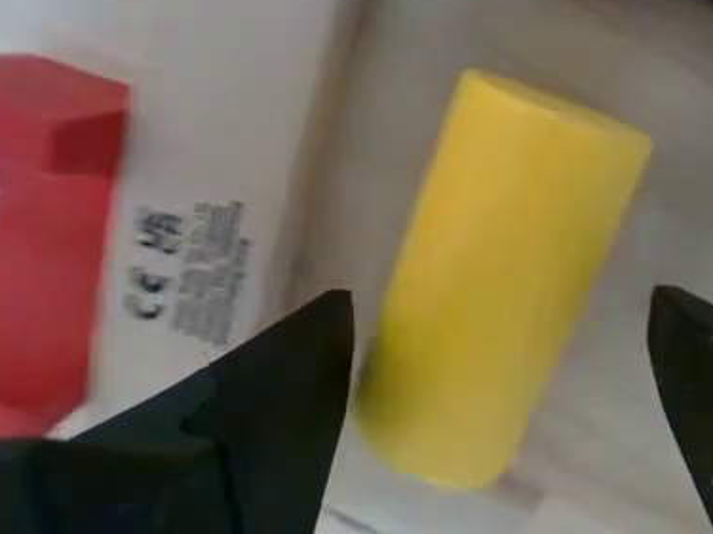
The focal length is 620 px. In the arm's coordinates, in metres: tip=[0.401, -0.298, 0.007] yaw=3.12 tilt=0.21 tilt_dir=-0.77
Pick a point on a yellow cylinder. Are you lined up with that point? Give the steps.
Yellow cylinder: at (504, 272)
Where the gripper would land: (502, 316)
Error right in the picture ≈ 0.001 m
Error up in the picture ≈ 0.014 m
Picture right, in the arm's axes = (cos(yaw), sin(yaw)) = (cos(3.12), sin(3.12)) = (-1.000, 0.022)
Picture up, in the arm's axes = (-sin(yaw), cos(yaw)) = (-0.022, -1.000)
Move = error right × picture right + error up × picture up = 0.001 × (-1.000, 0.022) + 0.014 × (-0.022, -1.000) = (-0.001, -0.014) m
New position = tip + move = (0.401, -0.298) + (-0.001, -0.014) = (0.400, -0.312) m
Length of the move = √((-0.001)² + (-0.014)²) = 0.014 m
Lined up (within 0.02 m)? 0.014 < 0.02, so yes
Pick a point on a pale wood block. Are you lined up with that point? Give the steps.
Pale wood block: at (238, 151)
Where the gripper would land: (502, 316)
Error right in the picture ≈ -0.043 m
Error up in the picture ≈ 0.029 m
Picture right, in the arm's axes = (cos(yaw), sin(yaw)) = (cos(3.12), sin(3.12)) = (-1.000, 0.022)
Picture up, in the arm's axes = (-sin(yaw), cos(yaw)) = (-0.022, -1.000)
Move = error right × picture right + error up × picture up = -0.043 × (-1.000, 0.022) + 0.029 × (-0.022, -1.000) = (0.042, -0.030) m
New position = tip + move = (0.401, -0.298) + (0.042, -0.030) = (0.443, -0.328) m
Length of the move = √(0.042² + (-0.030)²) = 0.052 m
Lined up (within 0.02 m)? 0.052 ≥ 0.02, so no
